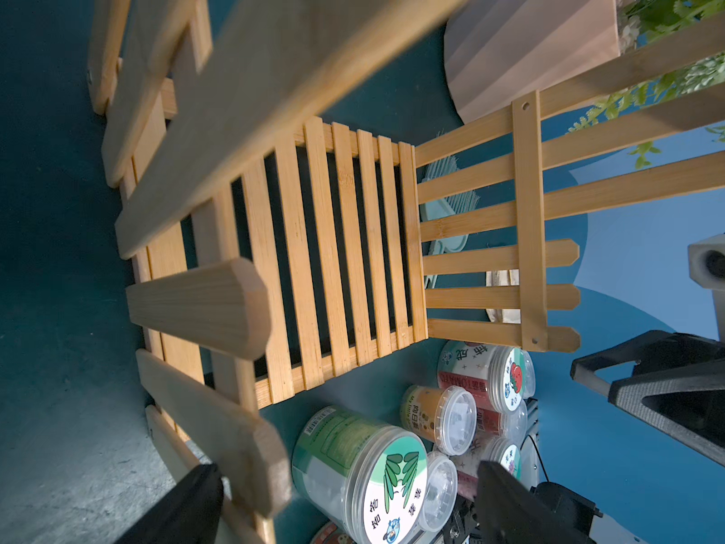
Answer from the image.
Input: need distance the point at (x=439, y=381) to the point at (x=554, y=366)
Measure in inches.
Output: 16.1
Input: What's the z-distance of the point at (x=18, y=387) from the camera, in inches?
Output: 5.6
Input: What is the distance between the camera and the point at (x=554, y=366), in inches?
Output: 26.3
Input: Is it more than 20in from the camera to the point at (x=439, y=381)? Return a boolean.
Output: False
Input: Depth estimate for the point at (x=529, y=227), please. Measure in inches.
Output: 10.6
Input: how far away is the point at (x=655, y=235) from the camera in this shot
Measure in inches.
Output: 21.5
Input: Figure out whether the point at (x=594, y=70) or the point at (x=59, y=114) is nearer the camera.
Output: point at (x=59, y=114)
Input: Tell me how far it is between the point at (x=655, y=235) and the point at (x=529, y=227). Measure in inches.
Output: 17.6
